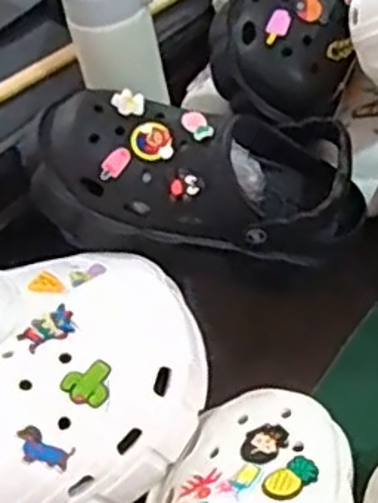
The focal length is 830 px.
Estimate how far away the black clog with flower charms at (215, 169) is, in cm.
60.3
